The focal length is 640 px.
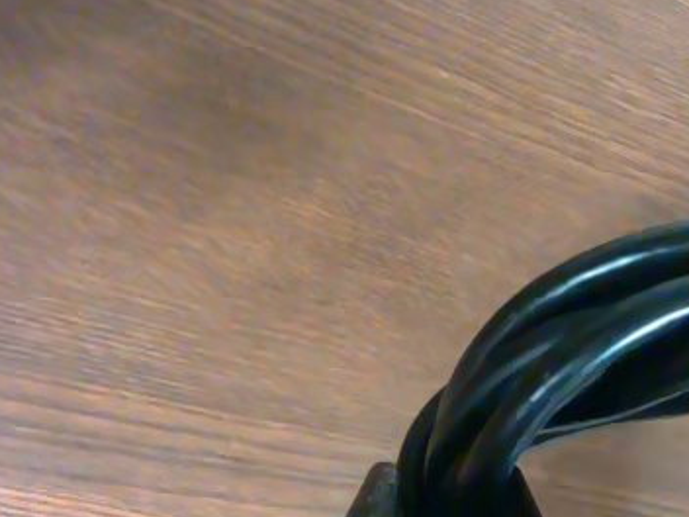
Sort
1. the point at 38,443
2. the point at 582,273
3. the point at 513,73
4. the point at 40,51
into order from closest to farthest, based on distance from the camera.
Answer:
the point at 582,273, the point at 38,443, the point at 40,51, the point at 513,73

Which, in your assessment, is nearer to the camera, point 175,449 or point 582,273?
point 582,273

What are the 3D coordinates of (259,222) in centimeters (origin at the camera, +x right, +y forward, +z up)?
(-3.2, 25.5, 1.4)

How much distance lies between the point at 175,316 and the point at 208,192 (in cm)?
4.8

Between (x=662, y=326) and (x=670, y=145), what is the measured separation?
245 millimetres

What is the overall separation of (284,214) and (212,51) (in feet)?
0.23

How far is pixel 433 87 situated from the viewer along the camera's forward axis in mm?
272

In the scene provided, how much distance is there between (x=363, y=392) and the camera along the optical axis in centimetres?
24.9

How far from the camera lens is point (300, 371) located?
0.25 metres

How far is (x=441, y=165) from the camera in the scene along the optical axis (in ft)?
0.88

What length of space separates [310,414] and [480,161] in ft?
0.41

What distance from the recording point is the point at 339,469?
24.3cm

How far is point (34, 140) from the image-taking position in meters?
0.25

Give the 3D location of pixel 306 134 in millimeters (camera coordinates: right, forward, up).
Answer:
(-14, 262, 50)

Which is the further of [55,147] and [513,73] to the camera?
[513,73]

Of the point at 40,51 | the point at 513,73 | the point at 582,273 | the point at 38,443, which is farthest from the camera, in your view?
the point at 513,73

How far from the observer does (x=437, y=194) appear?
0.27 m

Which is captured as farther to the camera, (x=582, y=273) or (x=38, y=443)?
(x=38, y=443)

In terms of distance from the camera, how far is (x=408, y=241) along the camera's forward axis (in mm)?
260

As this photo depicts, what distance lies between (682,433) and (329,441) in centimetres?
15.5

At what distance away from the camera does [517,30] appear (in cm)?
28.1

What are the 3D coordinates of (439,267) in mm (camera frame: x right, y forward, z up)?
(39, 260, -4)

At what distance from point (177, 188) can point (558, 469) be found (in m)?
0.19
